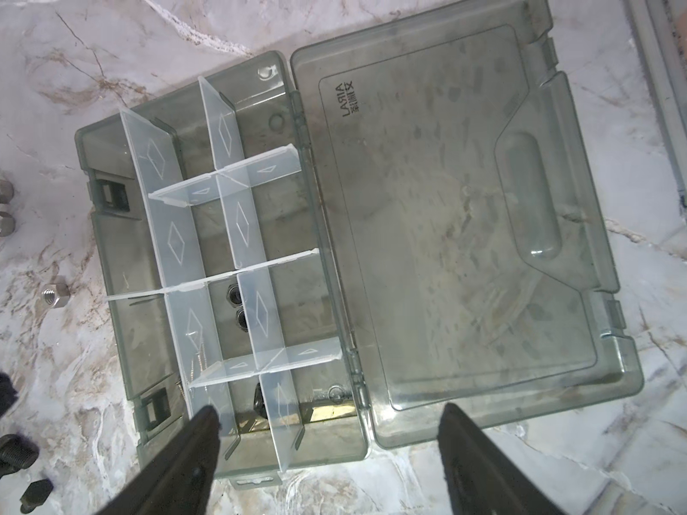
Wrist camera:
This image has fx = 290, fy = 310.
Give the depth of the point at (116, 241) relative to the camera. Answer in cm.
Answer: ~25.8 cm
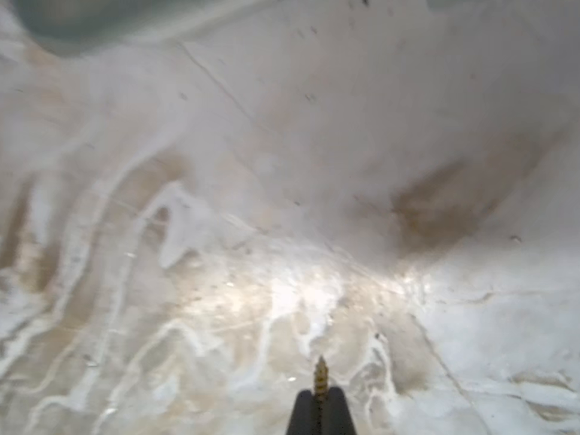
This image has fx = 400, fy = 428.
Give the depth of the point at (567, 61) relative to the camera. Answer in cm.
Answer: ~10.5 cm
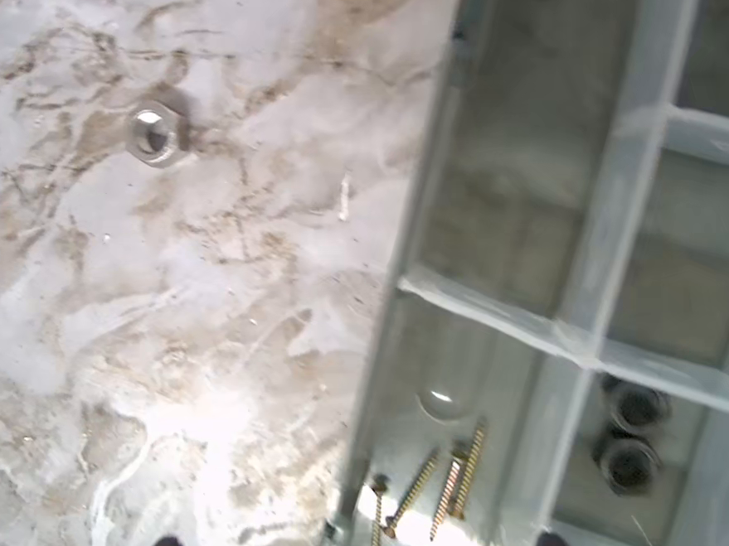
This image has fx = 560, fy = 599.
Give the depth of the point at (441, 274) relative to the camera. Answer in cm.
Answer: ~23.0 cm
